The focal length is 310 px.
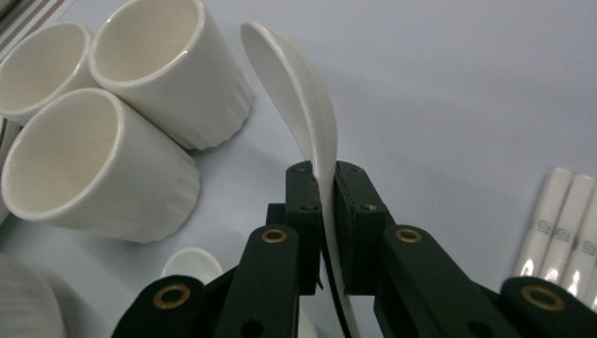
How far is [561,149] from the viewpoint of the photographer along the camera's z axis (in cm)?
14.4

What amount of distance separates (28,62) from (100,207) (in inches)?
4.63

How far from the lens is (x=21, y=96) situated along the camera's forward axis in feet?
0.561

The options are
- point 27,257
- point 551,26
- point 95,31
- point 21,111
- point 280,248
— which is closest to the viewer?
point 280,248

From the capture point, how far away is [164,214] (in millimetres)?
159

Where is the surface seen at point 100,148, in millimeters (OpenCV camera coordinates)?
(-109, -11, 169)

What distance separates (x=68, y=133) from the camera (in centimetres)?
15.3

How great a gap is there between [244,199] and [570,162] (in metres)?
0.163

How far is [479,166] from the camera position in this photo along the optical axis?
0.151 meters

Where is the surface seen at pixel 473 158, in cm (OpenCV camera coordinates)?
(8.8, -0.5, 15.3)

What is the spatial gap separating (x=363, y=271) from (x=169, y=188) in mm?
114

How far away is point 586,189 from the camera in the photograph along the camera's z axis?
130mm

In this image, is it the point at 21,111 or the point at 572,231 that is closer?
the point at 572,231

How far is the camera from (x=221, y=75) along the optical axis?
0.520 feet

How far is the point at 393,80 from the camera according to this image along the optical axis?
181mm

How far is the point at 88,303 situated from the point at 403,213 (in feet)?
0.600

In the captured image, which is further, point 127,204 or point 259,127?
point 259,127

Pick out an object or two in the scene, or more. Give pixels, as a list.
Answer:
- white ceramic spoon (296,106)
